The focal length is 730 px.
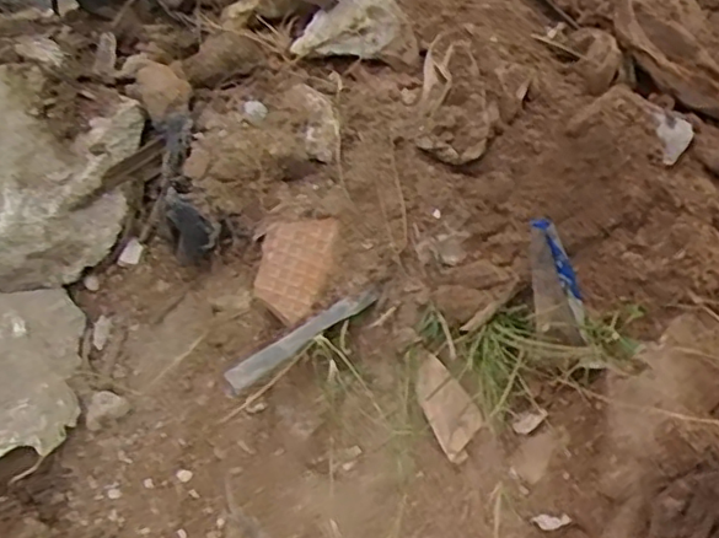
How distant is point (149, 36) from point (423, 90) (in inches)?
10.51

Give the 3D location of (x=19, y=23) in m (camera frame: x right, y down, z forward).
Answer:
(-0.333, -0.240, 0.704)

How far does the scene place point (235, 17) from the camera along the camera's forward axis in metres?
0.60

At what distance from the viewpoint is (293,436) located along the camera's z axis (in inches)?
20.55

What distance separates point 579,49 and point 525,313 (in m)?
0.24

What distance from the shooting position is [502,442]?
0.54 metres

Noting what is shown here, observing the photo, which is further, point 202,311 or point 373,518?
point 202,311

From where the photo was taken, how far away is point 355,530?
0.50m

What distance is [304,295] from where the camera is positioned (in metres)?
0.53

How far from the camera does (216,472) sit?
0.53 meters

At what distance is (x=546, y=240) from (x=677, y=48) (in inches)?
10.06

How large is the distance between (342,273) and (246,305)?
0.08 metres

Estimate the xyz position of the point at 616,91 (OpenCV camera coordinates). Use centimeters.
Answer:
(20.6, -14.2, 57.3)

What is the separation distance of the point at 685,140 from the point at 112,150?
45.5 centimetres

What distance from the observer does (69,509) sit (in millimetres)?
537

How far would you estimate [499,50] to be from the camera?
578 millimetres

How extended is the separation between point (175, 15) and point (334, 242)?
26.5 cm

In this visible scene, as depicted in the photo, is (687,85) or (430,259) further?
(687,85)

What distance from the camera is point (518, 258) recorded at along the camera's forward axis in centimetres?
54.5

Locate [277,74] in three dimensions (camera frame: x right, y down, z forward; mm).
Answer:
(-66, -156, 577)
